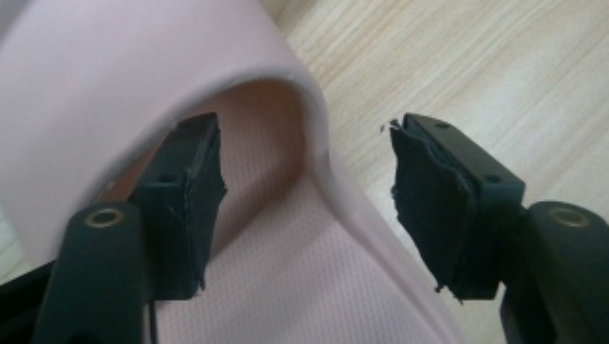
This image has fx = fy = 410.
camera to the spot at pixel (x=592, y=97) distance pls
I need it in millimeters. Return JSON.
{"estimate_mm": 175}
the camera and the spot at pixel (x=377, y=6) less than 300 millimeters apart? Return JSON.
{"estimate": true}
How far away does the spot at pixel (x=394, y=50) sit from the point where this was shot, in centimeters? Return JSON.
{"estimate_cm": 16.6}
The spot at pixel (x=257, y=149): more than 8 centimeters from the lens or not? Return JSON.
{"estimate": true}
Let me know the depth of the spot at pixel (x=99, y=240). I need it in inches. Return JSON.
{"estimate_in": 2.6}
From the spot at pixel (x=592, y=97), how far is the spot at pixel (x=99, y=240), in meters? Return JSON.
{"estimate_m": 0.192}
